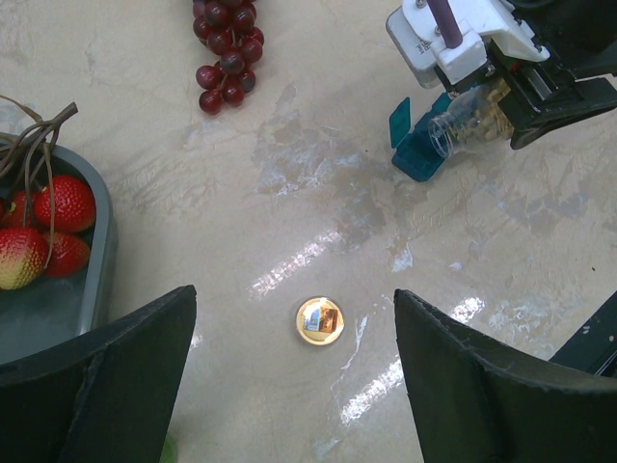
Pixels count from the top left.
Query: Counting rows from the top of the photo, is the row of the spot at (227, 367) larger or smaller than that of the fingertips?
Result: larger
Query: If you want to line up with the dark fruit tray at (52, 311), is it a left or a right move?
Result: left
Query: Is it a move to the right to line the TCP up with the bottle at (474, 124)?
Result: yes
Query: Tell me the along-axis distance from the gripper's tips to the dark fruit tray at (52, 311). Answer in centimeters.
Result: 6.8 centimeters
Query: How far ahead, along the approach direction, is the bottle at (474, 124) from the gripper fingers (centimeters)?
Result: 18.8 centimeters
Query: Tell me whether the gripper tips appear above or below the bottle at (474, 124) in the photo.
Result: below
